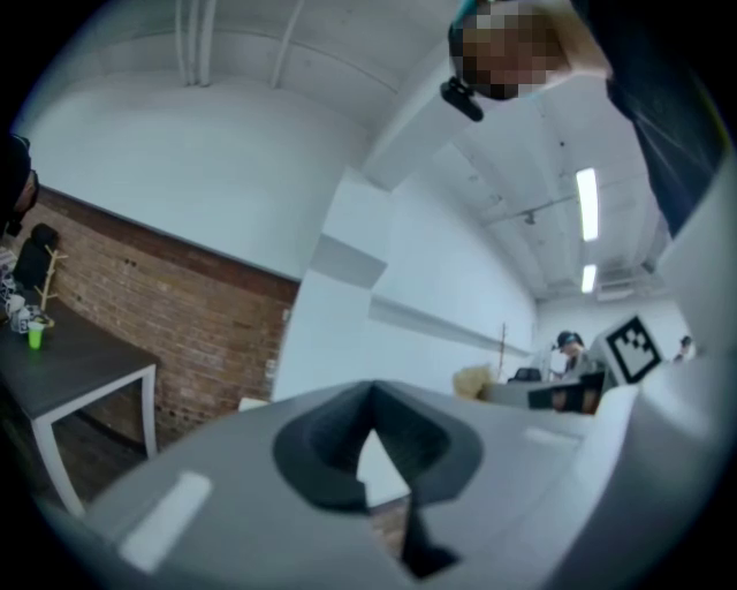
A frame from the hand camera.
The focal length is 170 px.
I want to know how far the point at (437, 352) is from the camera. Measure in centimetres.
~158.4 cm.
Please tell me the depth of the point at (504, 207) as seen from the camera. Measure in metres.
~1.884 m.
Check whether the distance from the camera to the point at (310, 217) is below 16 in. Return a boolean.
False
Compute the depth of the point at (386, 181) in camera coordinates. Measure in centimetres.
~99.4 cm.
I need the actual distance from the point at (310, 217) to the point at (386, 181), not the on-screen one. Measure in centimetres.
~53.2 cm.
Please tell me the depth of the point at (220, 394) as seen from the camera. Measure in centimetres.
~70.0 cm.
